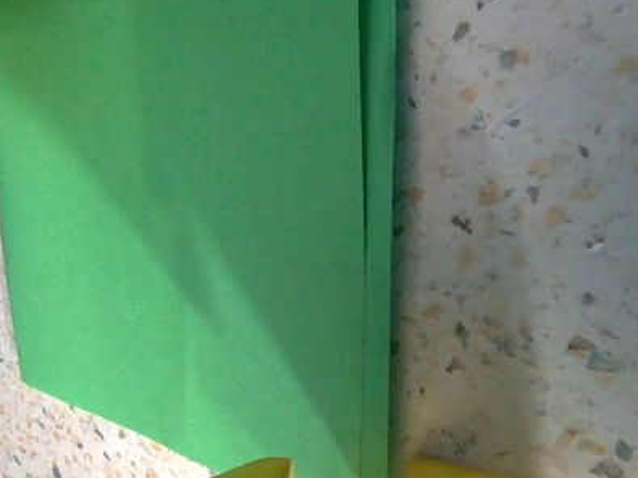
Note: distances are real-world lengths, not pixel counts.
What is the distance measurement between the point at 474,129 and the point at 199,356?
0.064 m

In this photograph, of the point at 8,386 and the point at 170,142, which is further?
the point at 8,386

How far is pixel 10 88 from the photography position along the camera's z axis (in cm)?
12.7

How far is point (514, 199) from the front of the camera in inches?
2.89

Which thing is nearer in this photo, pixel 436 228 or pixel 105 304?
pixel 436 228

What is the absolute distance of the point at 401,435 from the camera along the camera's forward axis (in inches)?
3.57

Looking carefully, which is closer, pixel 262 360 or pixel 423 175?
pixel 423 175

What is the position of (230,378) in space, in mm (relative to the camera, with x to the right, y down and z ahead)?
(-15, 24, 108)

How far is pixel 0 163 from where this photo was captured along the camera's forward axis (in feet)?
0.446

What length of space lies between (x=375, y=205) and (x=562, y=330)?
0.028 metres

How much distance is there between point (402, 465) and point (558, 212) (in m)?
0.045

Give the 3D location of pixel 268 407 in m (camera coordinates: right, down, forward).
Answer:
(-0.008, 0.028, 0.104)

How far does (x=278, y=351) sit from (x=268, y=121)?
0.035 meters

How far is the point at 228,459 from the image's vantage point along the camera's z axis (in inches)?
4.47

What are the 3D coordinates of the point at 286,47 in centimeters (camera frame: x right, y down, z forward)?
(-0.4, -2.6, 8.6)

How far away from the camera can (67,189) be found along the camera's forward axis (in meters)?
0.124

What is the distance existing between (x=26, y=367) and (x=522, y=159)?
0.421ft

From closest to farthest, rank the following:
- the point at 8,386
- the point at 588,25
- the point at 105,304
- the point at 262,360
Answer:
the point at 588,25 → the point at 262,360 → the point at 105,304 → the point at 8,386

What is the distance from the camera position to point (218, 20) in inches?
3.61

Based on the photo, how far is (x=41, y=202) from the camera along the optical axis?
0.131 meters

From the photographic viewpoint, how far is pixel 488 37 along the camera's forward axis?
0.071 metres

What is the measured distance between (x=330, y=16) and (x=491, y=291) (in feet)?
0.131

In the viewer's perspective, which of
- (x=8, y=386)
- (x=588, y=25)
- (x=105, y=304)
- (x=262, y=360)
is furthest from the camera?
(x=8, y=386)
